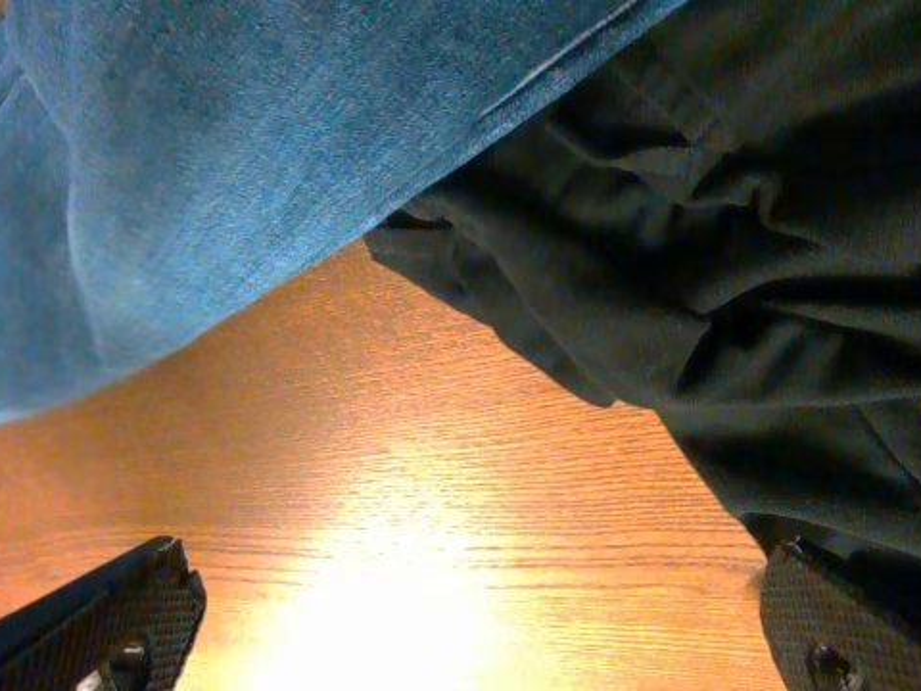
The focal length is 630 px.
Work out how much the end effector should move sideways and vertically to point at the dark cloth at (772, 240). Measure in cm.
7.2 cm right and 3.0 cm up in the gripper frame.
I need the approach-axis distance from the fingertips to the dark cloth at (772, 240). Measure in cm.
Approximately 7.9 cm.
